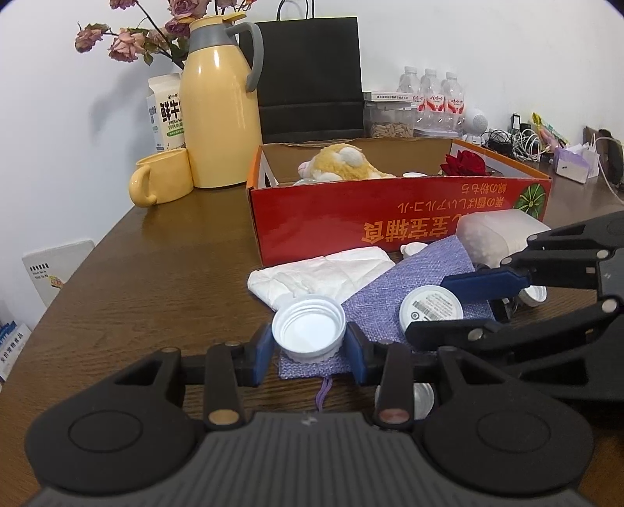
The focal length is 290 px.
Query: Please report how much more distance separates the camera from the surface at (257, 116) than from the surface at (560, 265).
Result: ~34.6 centimetres
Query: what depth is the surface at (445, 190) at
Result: ~22.5 centimetres
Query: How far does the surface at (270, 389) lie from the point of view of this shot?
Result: ~14.7 centimetres
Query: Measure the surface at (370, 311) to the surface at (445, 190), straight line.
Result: ~13.1 centimetres
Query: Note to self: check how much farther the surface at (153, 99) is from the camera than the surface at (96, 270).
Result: ~16.4 centimetres
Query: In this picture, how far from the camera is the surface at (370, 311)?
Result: ~17.3 centimetres
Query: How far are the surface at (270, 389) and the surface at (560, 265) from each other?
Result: ~16.9 centimetres
